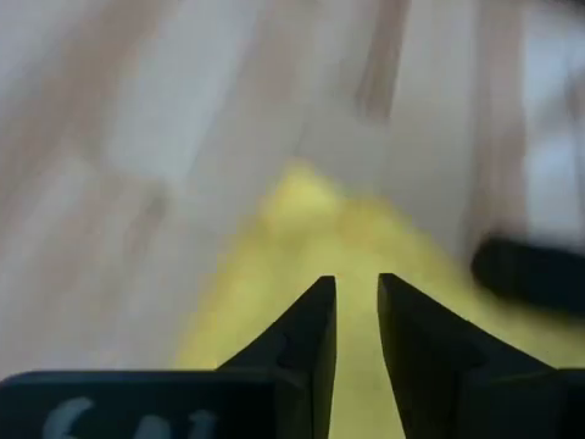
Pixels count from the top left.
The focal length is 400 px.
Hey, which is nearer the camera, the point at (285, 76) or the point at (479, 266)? The point at (479, 266)
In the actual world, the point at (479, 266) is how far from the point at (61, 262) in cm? About 15.8 cm
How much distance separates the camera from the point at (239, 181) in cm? About 17.3 cm
